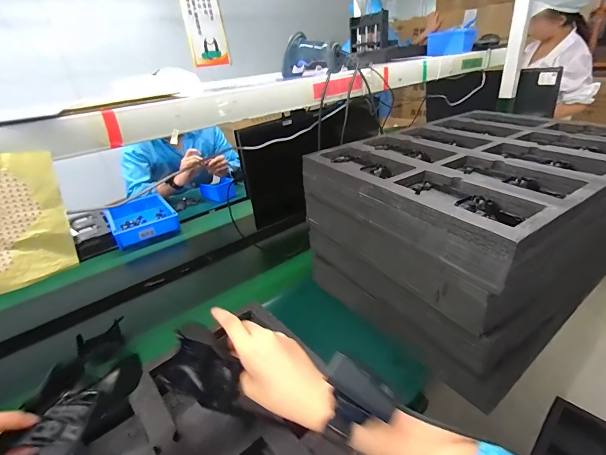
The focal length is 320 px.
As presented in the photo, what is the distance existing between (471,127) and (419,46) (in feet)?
1.33

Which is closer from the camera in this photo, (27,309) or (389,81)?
(389,81)

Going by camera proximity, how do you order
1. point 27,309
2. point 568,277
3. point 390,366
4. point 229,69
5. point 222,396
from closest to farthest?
point 222,396, point 568,277, point 390,366, point 27,309, point 229,69

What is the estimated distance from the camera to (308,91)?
63.9 centimetres

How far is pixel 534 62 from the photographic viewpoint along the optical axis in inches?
61.17

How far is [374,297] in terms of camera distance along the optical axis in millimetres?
657

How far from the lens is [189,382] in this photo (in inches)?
15.88

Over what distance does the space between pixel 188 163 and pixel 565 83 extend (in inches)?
67.08

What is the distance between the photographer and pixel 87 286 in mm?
960

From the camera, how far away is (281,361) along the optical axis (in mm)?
348

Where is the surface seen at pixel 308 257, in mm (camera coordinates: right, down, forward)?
(15, 81, 873)

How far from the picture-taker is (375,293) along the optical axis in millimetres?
652

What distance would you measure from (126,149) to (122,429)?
1208 millimetres

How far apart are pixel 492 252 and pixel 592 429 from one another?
2.471 ft

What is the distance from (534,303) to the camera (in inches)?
18.23

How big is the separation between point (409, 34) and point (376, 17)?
119.1 cm

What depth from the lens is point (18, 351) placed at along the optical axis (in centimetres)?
72.8

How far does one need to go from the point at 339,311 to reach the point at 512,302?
1.156 ft

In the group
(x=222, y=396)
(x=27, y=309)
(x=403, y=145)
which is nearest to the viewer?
(x=222, y=396)

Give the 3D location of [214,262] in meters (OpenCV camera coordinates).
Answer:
(-0.263, 0.103, 0.959)

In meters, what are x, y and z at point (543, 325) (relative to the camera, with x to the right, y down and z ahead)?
(0.391, 0.158, 0.525)

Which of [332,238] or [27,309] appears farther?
[27,309]

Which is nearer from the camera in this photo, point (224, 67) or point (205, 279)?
point (205, 279)
